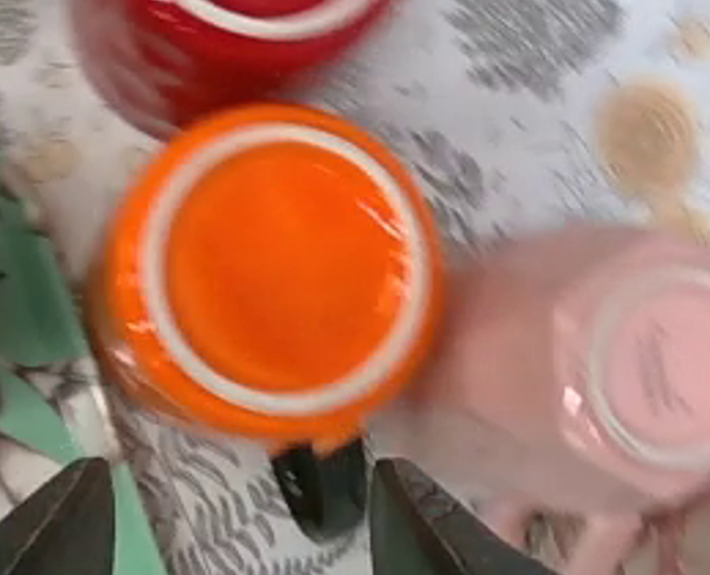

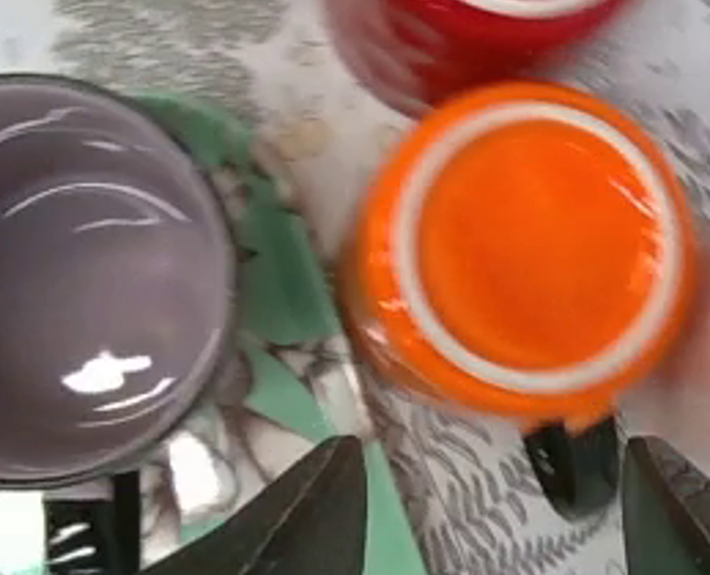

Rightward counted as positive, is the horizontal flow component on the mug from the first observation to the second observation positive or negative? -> Positive.
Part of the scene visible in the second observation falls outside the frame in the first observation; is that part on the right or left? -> Left.
